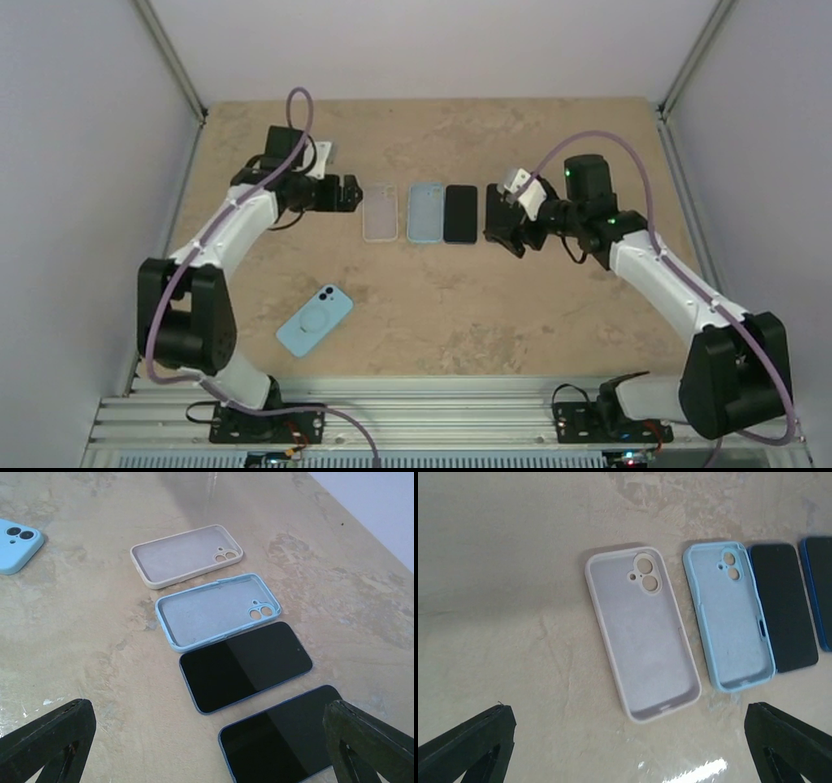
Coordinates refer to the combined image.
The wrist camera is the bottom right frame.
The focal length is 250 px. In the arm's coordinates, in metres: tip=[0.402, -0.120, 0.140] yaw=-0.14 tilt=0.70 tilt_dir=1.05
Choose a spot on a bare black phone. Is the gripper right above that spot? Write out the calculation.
Bare black phone: at (783, 604)
Where the gripper would land: (586, 696)
Error right in the picture ≈ 0.219 m
Error up in the picture ≈ 0.093 m
Picture right, in the arm's axes = (cos(yaw), sin(yaw)) = (cos(-0.14), sin(-0.14)) = (0.990, -0.140)
Picture up, in the arm's axes = (-sin(yaw), cos(yaw)) = (0.140, 0.990)
Move = error right × picture right + error up × picture up = 0.219 × (0.990, -0.140) + 0.093 × (0.140, 0.990) = (0.230, 0.061) m
New position = tip + move = (0.402, -0.120) + (0.230, 0.061) = (0.632, -0.059) m
Length of the move = √(0.230² + 0.061²) = 0.238 m
Lined up (within 0.02 m)? 0.238 ≥ 0.02, so no
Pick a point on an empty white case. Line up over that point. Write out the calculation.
Empty white case: at (641, 631)
Where the gripper would land: (586, 696)
Error right in the picture ≈ 0.049 m
Error up in the picture ≈ 0.057 m
Picture right, in the arm's axes = (cos(yaw), sin(yaw)) = (cos(-0.14), sin(-0.14)) = (0.990, -0.140)
Picture up, in the arm's axes = (-sin(yaw), cos(yaw)) = (0.140, 0.990)
Move = error right × picture right + error up × picture up = 0.049 × (0.990, -0.140) + 0.057 × (0.140, 0.990) = (0.056, 0.050) m
New position = tip + move = (0.402, -0.120) + (0.056, 0.050) = (0.458, -0.070) m
Length of the move = √(0.056² + 0.050²) = 0.075 m
Already lined up (within 0.02 m)? 0.075 ≥ 0.02, so no
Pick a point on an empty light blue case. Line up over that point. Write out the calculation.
Empty light blue case: at (728, 615)
Where the gripper would land: (586, 696)
Error right in the picture ≈ 0.146 m
Error up in the picture ≈ 0.078 m
Picture right, in the arm's axes = (cos(yaw), sin(yaw)) = (cos(-0.14), sin(-0.14)) = (0.990, -0.140)
Picture up, in the arm's axes = (-sin(yaw), cos(yaw)) = (0.140, 0.990)
Move = error right × picture right + error up × picture up = 0.146 × (0.990, -0.140) + 0.078 × (0.140, 0.990) = (0.155, 0.057) m
New position = tip + move = (0.402, -0.120) + (0.155, 0.057) = (0.557, -0.063) m
Length of the move = √(0.155² + 0.057²) = 0.165 m
Already lined up (within 0.02 m)? 0.165 ≥ 0.02, so no
